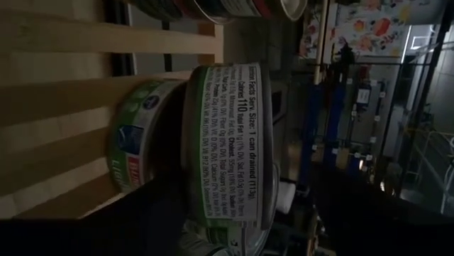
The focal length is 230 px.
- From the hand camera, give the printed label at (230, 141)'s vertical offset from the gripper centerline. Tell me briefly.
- 0.8 inches up in the wrist view.
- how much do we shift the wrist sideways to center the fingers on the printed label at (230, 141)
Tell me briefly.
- Should be 0.4 inches to the left.
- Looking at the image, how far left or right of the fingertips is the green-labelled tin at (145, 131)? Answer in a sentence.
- My estimate is 2.1 inches to the left.
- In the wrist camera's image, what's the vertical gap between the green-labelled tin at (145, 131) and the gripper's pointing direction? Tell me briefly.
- Looks like 0.6 inches up.
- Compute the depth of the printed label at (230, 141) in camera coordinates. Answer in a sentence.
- The printed label at (230, 141) sits about 3.6 inches away.
